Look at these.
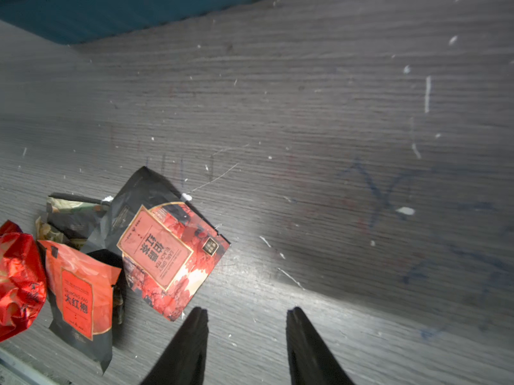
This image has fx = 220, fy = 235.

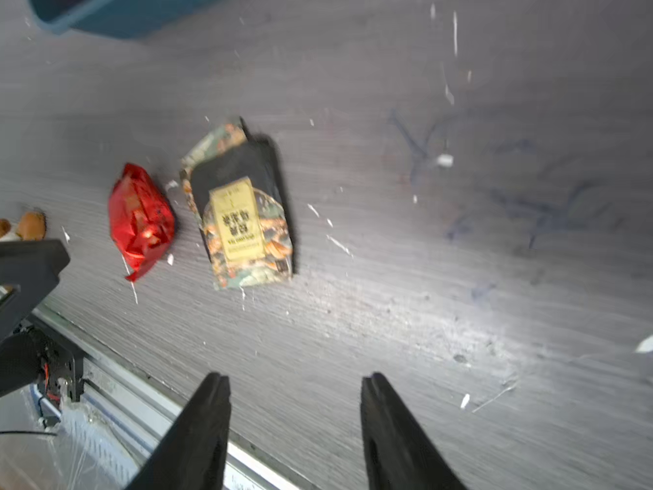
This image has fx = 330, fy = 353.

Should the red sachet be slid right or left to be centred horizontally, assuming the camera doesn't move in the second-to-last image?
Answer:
Right
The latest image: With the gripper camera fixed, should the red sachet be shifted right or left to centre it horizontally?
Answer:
Right
